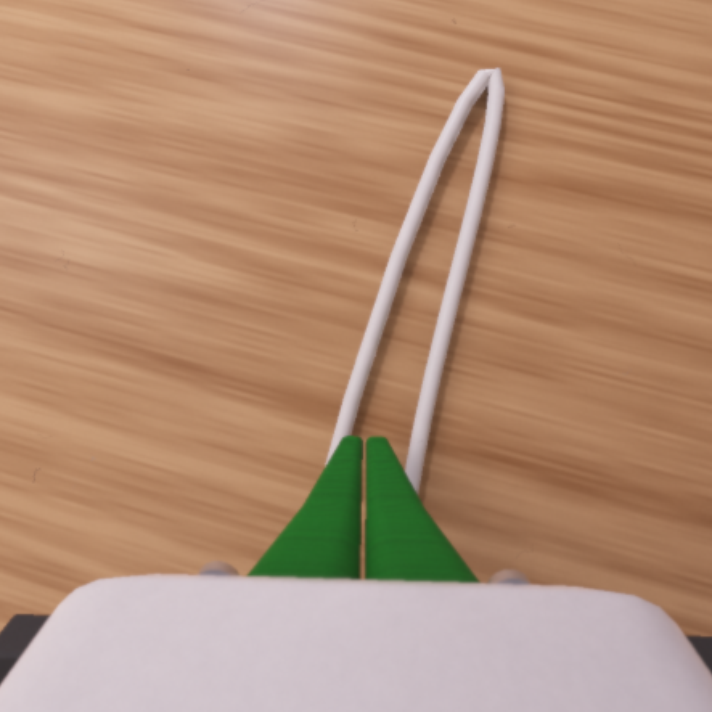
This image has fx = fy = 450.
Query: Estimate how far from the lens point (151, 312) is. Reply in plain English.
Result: The distance from the camera to point (151, 312) is 5.1 inches.
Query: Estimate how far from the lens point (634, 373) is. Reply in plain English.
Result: The distance from the camera to point (634, 373) is 4.9 inches.
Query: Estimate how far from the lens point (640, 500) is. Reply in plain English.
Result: The distance from the camera to point (640, 500) is 4.8 inches.
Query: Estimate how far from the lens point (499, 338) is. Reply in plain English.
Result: The distance from the camera to point (499, 338) is 4.9 inches.
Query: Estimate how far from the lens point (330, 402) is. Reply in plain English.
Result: The distance from the camera to point (330, 402) is 5.0 inches.
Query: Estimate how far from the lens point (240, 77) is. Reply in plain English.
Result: The distance from the camera to point (240, 77) is 5.1 inches.
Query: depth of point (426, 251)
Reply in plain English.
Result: The depth at point (426, 251) is 5.0 inches.
